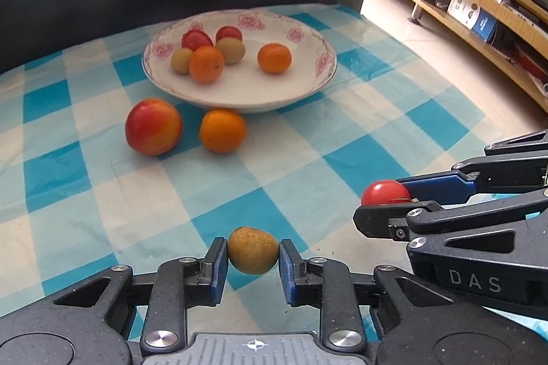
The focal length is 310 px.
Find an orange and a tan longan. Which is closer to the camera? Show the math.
Orange: pixel (223, 129), depth ≈ 21.8 cm
Tan longan: pixel (253, 250), depth ≈ 14.1 cm
Depths: 14.1 < 21.8
Closer to the camera: tan longan
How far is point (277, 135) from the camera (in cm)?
25.3
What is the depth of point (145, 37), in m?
0.34
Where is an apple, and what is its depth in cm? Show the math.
Location: (154, 131)
Endpoints: (138, 152), (168, 103)
Size in the image = sqrt((168 - 138)^2 + (152 - 103)^2) = 57 px
Real size ≈ 4.1 cm
Distance from the camera = focal length * real size / size in the image = 310 * 4.1 / 57 = 22.3 cm
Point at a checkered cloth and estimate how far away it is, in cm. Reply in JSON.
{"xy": [47, 193], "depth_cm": 19.5}
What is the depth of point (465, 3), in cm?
90.0
